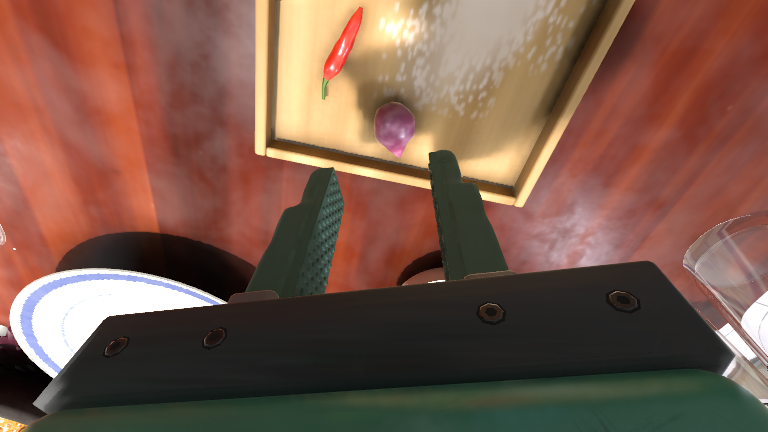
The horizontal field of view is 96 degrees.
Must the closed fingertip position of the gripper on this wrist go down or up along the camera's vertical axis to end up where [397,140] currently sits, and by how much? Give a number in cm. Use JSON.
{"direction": "up", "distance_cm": 2.8}

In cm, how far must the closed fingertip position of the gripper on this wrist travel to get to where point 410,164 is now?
8.6

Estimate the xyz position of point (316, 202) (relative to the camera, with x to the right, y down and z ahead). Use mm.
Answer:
(-24, -5, 126)

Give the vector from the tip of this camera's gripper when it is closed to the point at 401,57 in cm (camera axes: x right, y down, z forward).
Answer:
(1.0, -7.3, 4.3)

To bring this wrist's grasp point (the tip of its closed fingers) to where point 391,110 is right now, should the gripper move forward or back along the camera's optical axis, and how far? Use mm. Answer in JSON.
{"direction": "forward", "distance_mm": 44}

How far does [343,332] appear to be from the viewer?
61 mm

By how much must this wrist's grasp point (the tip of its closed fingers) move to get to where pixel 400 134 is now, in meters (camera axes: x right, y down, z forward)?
(0.009, -0.031, 0.049)

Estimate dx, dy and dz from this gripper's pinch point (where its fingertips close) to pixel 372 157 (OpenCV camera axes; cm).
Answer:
(-0.8, -2.3, 8.0)

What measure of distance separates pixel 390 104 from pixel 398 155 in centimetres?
3.3

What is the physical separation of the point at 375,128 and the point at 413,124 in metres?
0.02

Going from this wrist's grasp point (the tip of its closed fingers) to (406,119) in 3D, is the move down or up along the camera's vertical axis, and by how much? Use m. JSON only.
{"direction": "up", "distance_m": 0.039}

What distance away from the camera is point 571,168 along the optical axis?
0.786ft

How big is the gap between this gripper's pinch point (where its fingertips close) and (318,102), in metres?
0.09

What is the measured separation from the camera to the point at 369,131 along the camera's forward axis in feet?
0.72

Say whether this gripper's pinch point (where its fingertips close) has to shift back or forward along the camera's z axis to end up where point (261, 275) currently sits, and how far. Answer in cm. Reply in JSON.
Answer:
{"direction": "back", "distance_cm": 5.5}

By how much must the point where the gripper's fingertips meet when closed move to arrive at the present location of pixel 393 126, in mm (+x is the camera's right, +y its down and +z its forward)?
(5, -35, 45)

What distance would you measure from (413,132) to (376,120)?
0.02 meters

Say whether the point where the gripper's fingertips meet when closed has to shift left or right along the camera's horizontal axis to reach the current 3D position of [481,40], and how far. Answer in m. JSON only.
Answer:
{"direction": "right", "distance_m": 0.053}

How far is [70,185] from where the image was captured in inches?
10.08

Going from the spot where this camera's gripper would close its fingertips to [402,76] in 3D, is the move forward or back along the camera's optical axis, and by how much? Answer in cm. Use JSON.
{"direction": "forward", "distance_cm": 4.9}
